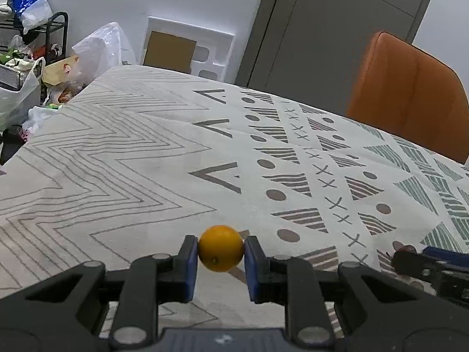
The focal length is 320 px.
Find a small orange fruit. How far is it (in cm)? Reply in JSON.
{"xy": [220, 246], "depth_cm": 13.8}
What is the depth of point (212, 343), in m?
0.057
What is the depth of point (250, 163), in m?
0.296
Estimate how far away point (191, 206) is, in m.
0.233
